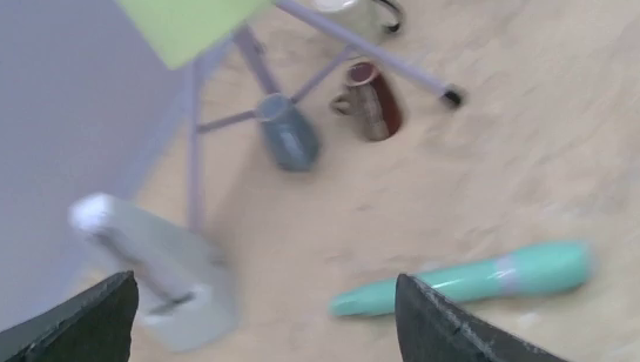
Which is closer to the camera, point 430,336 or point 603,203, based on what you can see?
point 430,336

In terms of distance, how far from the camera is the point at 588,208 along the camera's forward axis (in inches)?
19.77

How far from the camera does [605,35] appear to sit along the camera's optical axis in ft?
2.061

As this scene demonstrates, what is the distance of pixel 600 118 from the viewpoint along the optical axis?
56.0cm

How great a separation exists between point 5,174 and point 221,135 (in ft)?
0.961

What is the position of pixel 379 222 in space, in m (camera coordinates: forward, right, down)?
(0.572, 0.066, 0.047)

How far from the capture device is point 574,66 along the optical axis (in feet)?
2.018

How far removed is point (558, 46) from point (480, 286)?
35.3 centimetres

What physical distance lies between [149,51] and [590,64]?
61.4 centimetres

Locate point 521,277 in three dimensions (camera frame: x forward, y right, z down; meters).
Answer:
(0.443, 0.175, 0.085)

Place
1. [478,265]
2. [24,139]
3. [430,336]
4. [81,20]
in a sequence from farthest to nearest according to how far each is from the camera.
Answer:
[81,20], [24,139], [478,265], [430,336]

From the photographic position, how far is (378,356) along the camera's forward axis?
0.479 metres

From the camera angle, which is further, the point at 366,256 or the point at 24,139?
the point at 24,139

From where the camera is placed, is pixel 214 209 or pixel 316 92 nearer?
pixel 214 209

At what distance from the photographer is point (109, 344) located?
12.1 cm

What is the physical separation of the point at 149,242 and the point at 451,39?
0.489m

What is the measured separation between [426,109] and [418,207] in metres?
0.146

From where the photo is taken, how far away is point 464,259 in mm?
512

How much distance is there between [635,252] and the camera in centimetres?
46.3

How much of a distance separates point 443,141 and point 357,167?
0.106 metres

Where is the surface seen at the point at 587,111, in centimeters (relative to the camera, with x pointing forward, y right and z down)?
(57.1, 29.3, -7.6)

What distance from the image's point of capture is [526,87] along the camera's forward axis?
0.620 m

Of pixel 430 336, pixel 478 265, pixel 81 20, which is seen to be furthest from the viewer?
pixel 81 20
